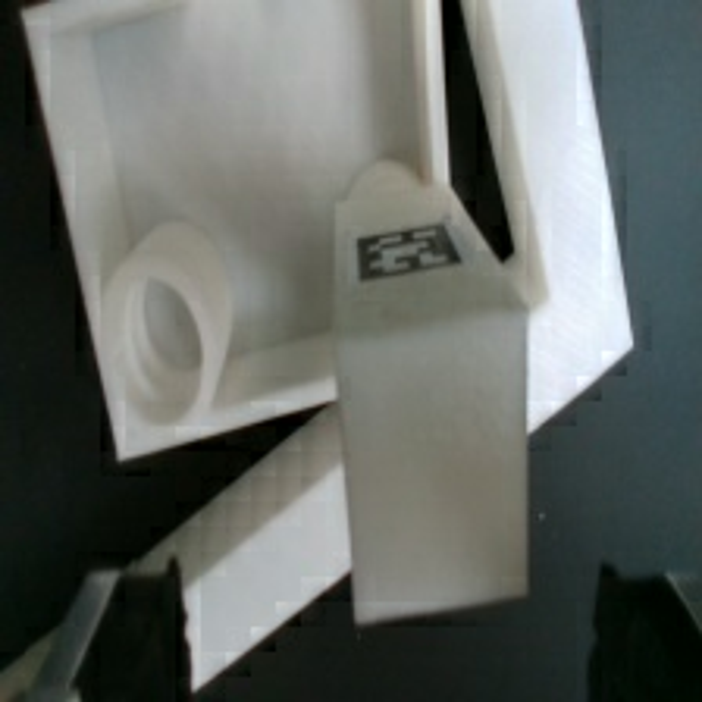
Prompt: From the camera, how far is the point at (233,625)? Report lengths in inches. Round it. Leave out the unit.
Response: 6

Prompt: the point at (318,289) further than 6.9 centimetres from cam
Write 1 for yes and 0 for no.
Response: 1

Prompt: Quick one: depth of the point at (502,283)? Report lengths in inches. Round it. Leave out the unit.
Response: 3

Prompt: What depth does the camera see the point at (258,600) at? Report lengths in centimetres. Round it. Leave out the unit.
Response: 16

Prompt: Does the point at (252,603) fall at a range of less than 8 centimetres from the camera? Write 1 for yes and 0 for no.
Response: 0

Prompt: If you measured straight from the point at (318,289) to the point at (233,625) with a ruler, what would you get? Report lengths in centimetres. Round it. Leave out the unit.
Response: 7

